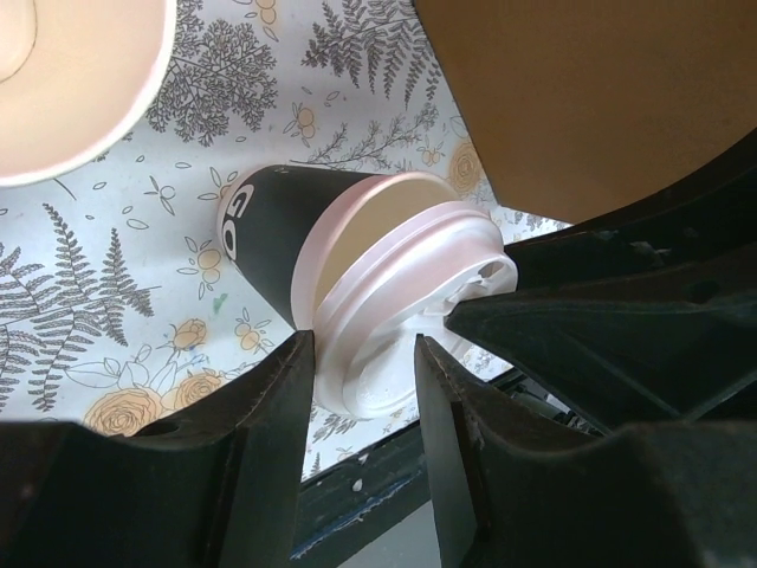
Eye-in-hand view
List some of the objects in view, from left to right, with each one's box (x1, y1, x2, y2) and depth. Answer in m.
white bowl: [0, 0, 176, 187]; 0.127 m
black paper cup: [218, 166, 458, 329]; 0.189 m
brown cardboard box: [416, 0, 757, 222]; 0.265 m

